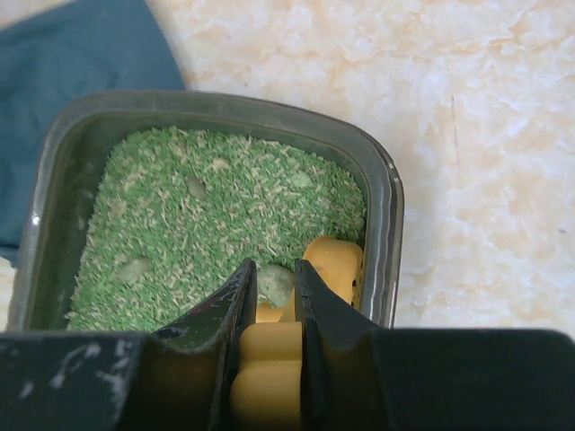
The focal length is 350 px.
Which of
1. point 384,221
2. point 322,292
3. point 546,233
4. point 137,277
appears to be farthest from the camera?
point 546,233

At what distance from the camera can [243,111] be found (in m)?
0.21

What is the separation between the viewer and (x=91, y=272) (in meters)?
0.28

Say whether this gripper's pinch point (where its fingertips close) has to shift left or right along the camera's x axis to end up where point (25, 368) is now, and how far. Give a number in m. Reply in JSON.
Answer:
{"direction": "left", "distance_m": 0.020}

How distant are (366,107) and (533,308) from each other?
0.752 feet

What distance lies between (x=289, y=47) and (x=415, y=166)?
6.41 inches

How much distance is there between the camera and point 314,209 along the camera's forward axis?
0.29 metres

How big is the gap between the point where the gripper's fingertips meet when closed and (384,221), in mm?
84

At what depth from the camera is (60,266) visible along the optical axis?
0.27m

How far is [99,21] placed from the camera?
312 millimetres

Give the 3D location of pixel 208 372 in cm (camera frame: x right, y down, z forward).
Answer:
(-0.7, 1.4, 3.2)

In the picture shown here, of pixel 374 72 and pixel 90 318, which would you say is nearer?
pixel 90 318

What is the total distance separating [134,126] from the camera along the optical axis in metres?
0.29

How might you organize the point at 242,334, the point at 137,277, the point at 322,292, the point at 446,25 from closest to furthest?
the point at 242,334, the point at 322,292, the point at 137,277, the point at 446,25

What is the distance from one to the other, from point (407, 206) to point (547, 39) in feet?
0.68

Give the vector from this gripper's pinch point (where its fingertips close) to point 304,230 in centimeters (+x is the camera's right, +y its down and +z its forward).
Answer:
(1.7, -1.1, 13.5)

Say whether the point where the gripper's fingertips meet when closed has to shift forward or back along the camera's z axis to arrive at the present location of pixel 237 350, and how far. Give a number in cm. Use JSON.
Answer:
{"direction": "back", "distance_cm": 10.9}

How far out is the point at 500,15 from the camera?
0.33m

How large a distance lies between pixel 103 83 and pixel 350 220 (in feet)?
0.81

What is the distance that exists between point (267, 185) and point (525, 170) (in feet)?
0.76

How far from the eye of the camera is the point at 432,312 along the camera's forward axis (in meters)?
0.30

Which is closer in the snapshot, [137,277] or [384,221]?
[384,221]

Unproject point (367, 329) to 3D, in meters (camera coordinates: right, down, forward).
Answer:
(0.017, 0.023, 0.074)

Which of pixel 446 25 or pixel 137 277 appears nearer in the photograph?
pixel 137 277

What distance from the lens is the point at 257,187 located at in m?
0.29

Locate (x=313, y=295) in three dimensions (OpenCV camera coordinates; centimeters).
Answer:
(0.7, 2.2, 10.1)

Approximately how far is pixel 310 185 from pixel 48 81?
0.24m
